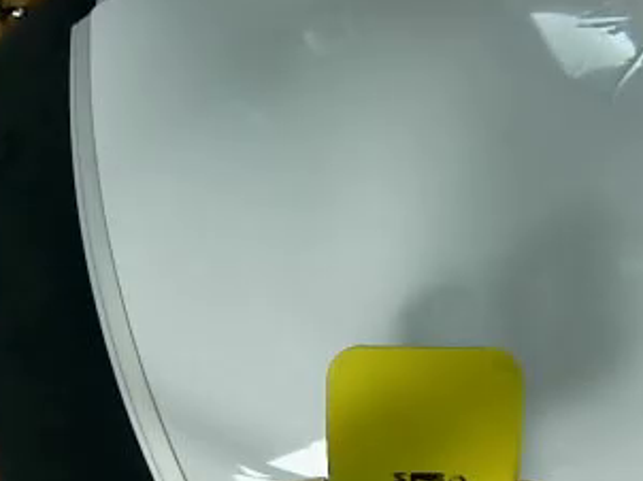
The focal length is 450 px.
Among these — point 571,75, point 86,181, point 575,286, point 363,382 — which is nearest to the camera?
point 363,382

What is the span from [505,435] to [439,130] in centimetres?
14.2

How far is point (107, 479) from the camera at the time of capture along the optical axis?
0.625 feet

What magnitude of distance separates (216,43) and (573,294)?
0.738ft

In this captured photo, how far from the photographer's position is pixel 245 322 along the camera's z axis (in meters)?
0.192

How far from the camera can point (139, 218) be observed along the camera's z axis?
0.710ft

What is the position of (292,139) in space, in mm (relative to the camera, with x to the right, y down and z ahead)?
(-15, -47, 208)

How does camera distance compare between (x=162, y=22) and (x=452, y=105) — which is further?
(x=162, y=22)

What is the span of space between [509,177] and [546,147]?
2.4 centimetres

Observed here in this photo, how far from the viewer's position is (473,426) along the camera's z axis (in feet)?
0.295

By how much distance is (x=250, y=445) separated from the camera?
0.587ft

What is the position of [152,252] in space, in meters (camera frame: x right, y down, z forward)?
(-0.084, 0.004, 0.210)

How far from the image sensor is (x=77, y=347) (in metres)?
0.210

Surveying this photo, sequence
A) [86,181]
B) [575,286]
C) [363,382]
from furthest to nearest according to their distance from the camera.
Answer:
[86,181]
[575,286]
[363,382]

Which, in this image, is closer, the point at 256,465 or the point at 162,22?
the point at 256,465

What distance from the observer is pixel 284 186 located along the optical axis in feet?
0.665

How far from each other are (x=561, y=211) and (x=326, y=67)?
0.132 m

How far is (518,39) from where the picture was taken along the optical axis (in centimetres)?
19.8

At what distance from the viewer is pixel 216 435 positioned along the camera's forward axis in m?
0.183

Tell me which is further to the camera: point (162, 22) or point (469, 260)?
point (162, 22)

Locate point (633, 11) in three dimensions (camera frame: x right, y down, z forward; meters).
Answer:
(0.169, -0.142, 0.190)

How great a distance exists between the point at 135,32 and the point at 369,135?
0.180 metres

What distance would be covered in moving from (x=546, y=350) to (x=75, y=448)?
0.240m
